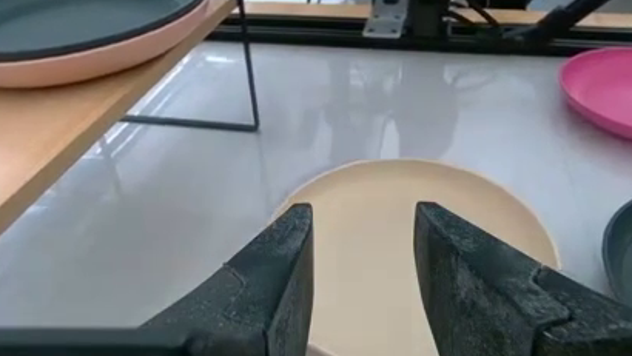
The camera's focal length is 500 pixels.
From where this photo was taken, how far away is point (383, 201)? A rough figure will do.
That's 42cm.
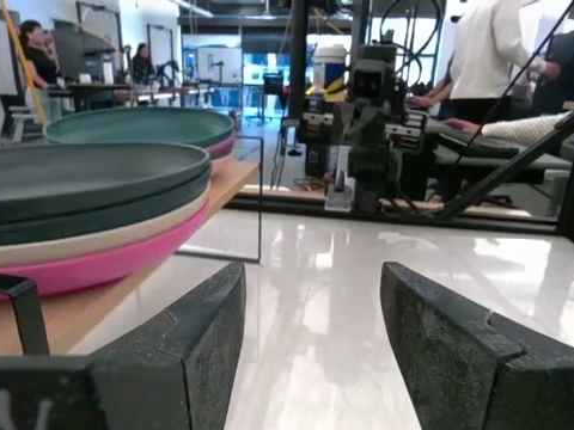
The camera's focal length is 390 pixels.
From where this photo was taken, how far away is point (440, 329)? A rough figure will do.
That's 7cm.
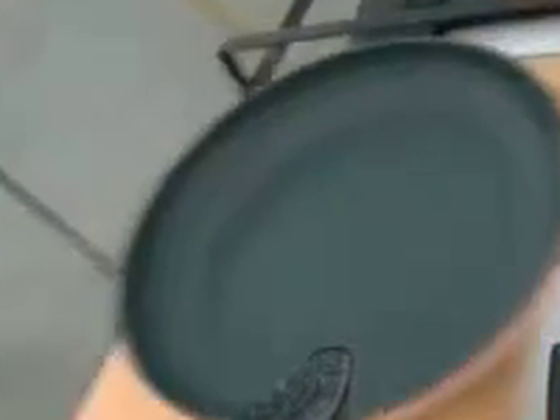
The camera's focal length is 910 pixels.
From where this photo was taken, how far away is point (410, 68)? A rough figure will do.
That's 40cm.
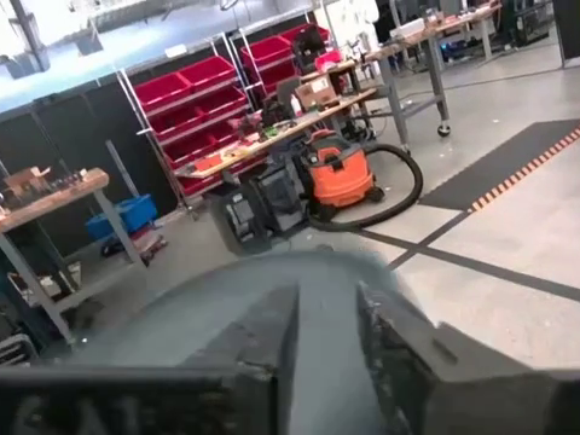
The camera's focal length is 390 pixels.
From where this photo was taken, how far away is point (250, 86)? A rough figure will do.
That's 433cm.
